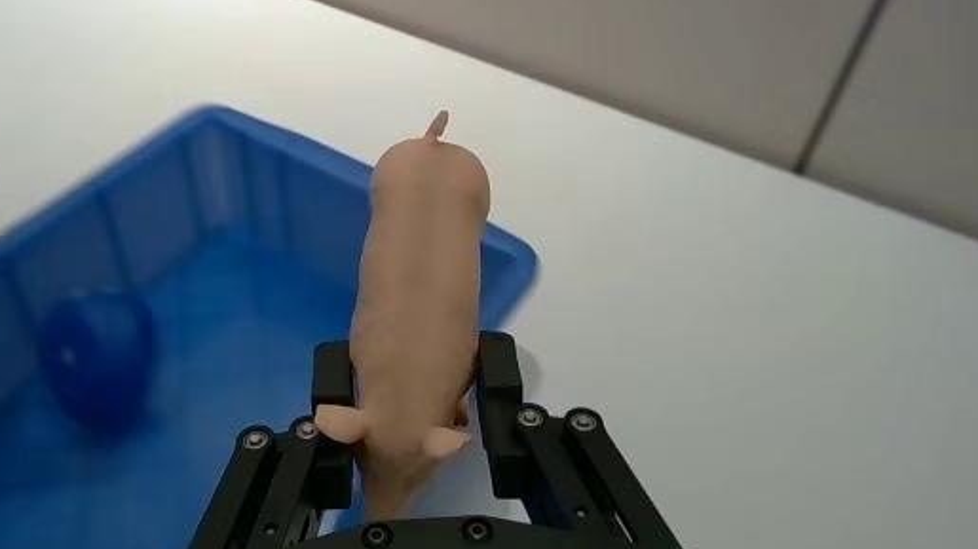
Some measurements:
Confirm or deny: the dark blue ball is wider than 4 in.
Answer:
Nope.
